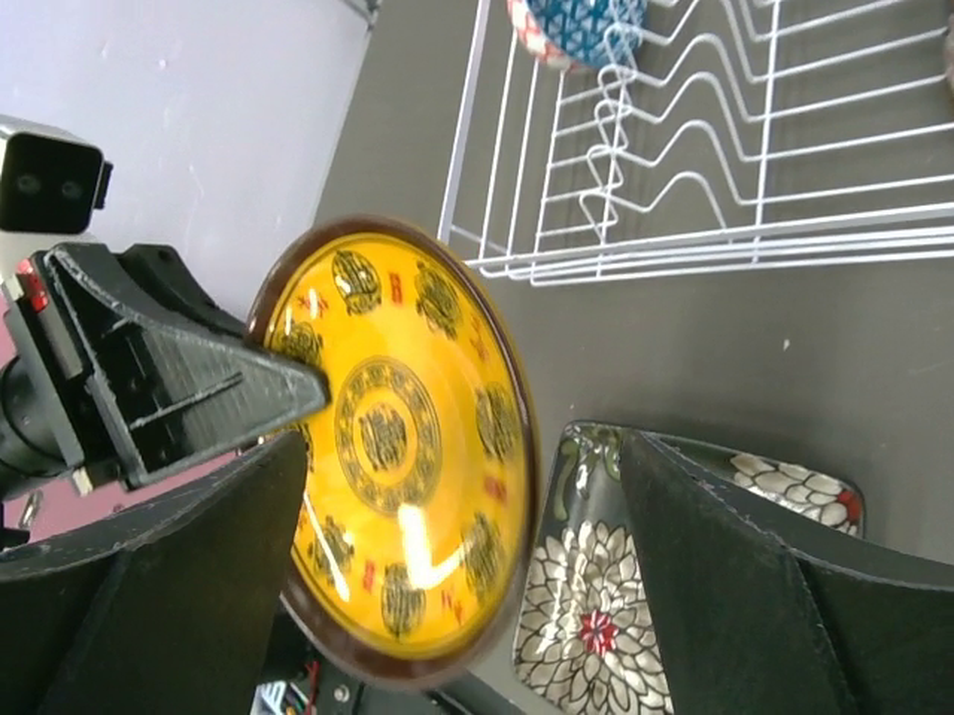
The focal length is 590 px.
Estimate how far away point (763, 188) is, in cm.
38.3
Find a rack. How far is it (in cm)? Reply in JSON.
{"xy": [769, 133], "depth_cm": 38.9}
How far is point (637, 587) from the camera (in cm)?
38.6
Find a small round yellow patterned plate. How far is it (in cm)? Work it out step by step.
Location: (412, 544)
Endpoints: (370, 218), (431, 683)
Apparent size = √((431 − 370)² + (683 − 218)²) = 469 px
Actual size ≈ 14.1 cm
Distance = focal length × actual size ÷ apparent size = 590 × 14.1 ÷ 469 = 17.7 cm
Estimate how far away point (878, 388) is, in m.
0.328
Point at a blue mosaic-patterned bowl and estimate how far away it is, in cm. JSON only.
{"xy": [574, 26], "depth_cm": 41.6}
